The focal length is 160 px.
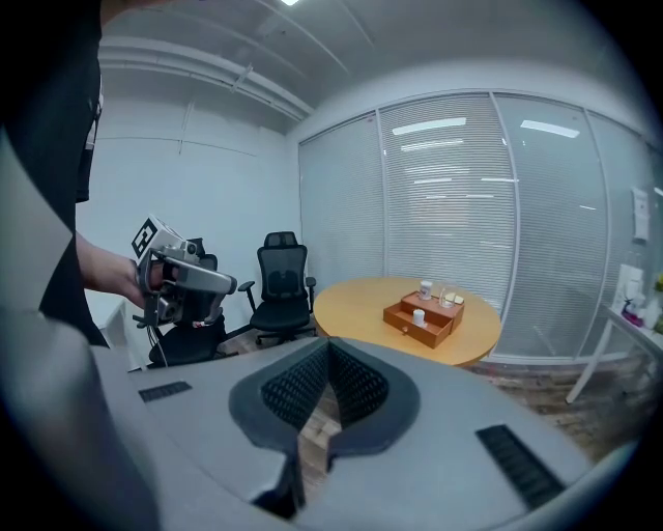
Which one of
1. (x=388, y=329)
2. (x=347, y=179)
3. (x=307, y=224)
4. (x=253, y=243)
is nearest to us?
(x=388, y=329)

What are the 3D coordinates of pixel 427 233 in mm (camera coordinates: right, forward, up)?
(776, 1165, 240)

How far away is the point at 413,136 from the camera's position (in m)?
1.049

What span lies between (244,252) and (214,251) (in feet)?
1.075

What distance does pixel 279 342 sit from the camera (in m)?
1.449

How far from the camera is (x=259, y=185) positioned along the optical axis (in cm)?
166.4

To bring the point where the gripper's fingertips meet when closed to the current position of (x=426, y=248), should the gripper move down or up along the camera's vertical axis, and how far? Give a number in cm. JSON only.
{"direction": "up", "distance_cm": 17.5}

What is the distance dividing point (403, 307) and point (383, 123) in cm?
162.1

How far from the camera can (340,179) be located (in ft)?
5.089

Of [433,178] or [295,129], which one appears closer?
[433,178]

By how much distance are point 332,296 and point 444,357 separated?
64.5 cm

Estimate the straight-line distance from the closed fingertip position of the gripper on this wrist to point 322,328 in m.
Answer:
0.523

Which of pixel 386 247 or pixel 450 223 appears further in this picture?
pixel 386 247

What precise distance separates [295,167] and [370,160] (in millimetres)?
1021

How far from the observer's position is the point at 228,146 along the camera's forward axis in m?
1.309

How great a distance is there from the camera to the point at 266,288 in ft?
5.073

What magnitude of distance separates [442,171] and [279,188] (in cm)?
182.3

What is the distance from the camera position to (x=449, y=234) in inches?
41.88

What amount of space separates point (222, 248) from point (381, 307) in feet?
5.211

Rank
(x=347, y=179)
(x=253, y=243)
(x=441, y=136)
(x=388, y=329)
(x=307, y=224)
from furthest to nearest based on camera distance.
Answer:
(x=307, y=224), (x=253, y=243), (x=347, y=179), (x=441, y=136), (x=388, y=329)

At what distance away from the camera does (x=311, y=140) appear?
65.59 inches

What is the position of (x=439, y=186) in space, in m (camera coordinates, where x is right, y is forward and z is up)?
(0.852, 1.035, 0.614)

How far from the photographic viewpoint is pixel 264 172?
5.557ft

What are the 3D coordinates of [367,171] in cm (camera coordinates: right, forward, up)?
(33.1, 137.1, 88.4)

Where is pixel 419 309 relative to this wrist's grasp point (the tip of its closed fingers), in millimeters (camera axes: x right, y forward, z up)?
(340, 442, -127)

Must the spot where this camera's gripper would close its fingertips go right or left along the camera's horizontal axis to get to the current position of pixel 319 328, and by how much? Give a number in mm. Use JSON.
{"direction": "left", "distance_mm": 47}

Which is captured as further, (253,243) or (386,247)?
(253,243)
